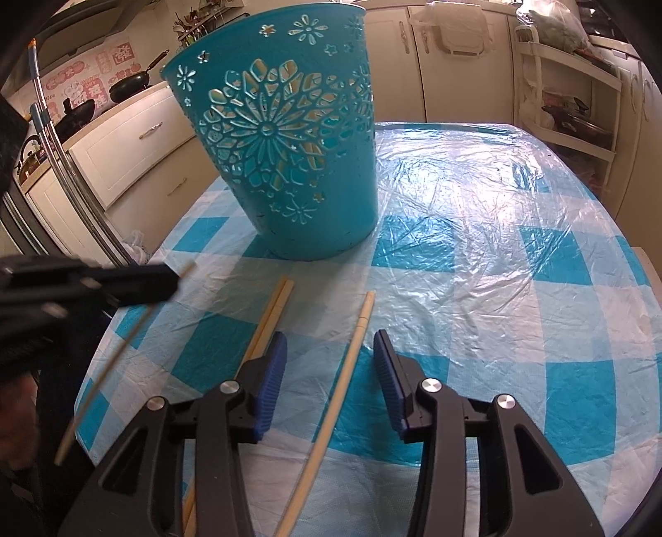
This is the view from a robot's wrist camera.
**Give the 3D distance separating the spot at pixel x=483, y=86 and the spot at pixel x=543, y=310. Round it. Don't use digits.**
Thirty-eight inches.

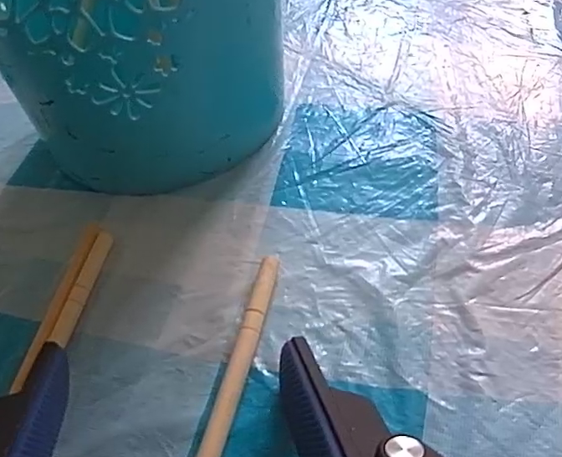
**Give the 3D distance separating the spot at pixel x=38, y=4 and the spot at pixel x=259, y=148. Round it. Don't use digits.**
Four inches.

